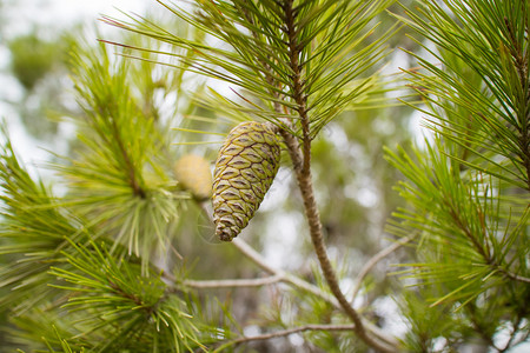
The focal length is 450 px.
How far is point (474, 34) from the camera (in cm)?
29.0
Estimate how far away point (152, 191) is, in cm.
42.8
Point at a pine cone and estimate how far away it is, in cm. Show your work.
Pixel: (243, 175)
Edge pixels: (223, 240), (260, 122)
Span in pixels = sqrt((260 - 223)^2 + (240 - 122)^2) = 124 px
Actual span: about 8.0 cm
Distance from the camera = focal length * actual span / span in pixels = 450 * 8.0 / 124 = 29.0 cm
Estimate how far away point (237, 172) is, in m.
0.290
